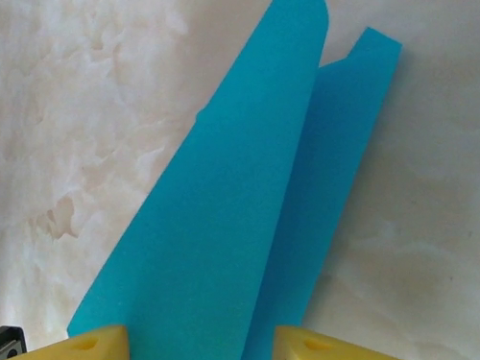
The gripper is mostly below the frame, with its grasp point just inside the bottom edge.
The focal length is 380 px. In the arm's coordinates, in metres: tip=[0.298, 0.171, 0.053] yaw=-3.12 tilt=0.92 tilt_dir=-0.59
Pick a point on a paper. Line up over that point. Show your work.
Paper: pixel (180, 279)
Where the gripper would land: (201, 344)
Gap right in the picture ≈ 0.000 m
Gap up in the picture ≈ 0.017 m
Picture right, in the arm's axes = (cos(yaw), sin(yaw)) = (cos(-3.12), sin(-3.12)) = (-1.000, -0.022)
Picture up, in the arm's axes = (-sin(yaw), cos(yaw)) = (0.022, -1.000)
Move = gap right × picture right + gap up × picture up = 0.000 × (-1.000, -0.022) + 0.017 × (0.022, -1.000) = (0.000, -0.017) m
Goal = tip + move = (0.298, 0.171) + (0.000, -0.017) = (0.298, 0.154) m
Distance to move = √(0.000² + (-0.017)²) = 0.017 m
Already lined up (within 0.02 m)? 0.017 < 0.02, so yes
